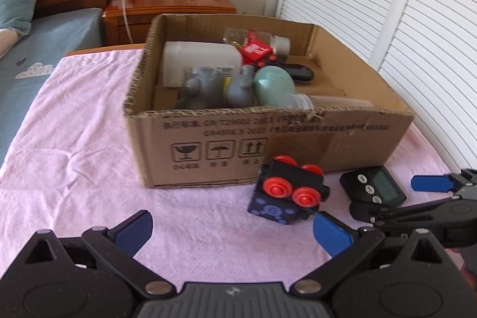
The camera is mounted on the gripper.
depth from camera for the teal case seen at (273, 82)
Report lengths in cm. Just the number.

23.0

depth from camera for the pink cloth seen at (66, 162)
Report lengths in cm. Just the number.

20.5

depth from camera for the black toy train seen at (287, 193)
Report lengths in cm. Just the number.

16.9

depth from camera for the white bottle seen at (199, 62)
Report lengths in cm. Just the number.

24.5

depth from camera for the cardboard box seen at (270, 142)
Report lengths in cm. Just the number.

18.4

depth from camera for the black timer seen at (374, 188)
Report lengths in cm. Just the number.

22.1

